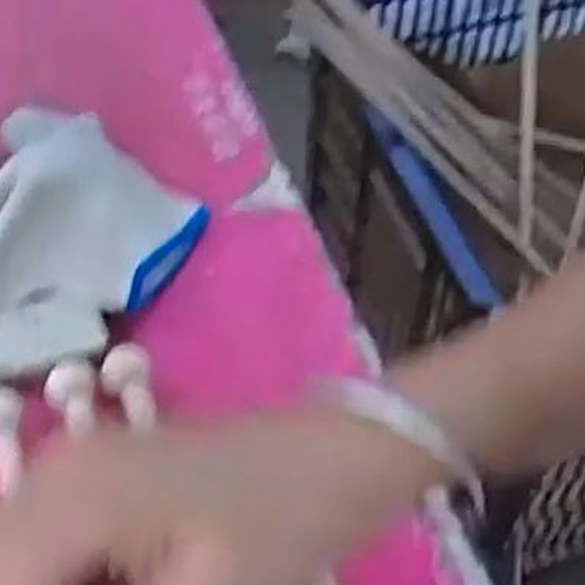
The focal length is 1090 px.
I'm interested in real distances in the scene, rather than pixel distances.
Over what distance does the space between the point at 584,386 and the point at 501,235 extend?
0.614m

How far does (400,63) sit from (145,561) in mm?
761

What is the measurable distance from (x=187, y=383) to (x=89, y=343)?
0.045 m

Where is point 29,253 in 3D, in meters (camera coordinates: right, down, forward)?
(-0.112, -0.017, 0.465)

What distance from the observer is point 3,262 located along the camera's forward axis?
46.3 cm

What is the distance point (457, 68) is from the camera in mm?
1084

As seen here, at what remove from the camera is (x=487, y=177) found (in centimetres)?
105.2

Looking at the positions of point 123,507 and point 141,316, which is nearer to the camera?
point 123,507

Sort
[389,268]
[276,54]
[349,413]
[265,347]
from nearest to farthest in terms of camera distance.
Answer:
[349,413], [265,347], [389,268], [276,54]

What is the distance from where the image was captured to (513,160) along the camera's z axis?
3.619 ft

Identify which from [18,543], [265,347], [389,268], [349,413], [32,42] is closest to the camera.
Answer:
[18,543]

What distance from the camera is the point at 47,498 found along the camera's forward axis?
0.301 metres

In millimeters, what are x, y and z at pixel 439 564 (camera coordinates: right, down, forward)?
(54, 100, 412)

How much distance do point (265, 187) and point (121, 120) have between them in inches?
3.62

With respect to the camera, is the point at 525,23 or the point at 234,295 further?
the point at 525,23

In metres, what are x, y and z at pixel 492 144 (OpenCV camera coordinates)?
(0.200, -0.148, 1.084)

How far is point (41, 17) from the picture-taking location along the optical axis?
0.610m

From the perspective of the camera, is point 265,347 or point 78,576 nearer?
point 78,576

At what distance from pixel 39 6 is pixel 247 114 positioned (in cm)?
16.5

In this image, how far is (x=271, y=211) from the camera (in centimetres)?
51.0

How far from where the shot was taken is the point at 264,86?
4.757 ft

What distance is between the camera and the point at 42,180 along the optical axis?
1.558 ft

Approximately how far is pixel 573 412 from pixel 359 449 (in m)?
0.075
